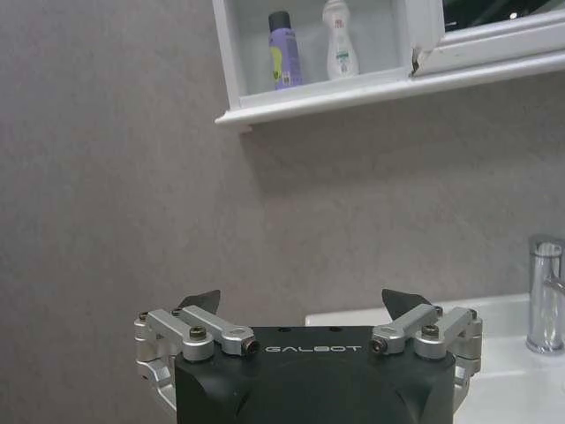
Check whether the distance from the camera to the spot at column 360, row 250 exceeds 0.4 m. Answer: no
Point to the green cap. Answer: I can't see the green cap here.
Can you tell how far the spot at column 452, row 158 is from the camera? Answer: 0.211 m
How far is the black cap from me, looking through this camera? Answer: 0.188 m
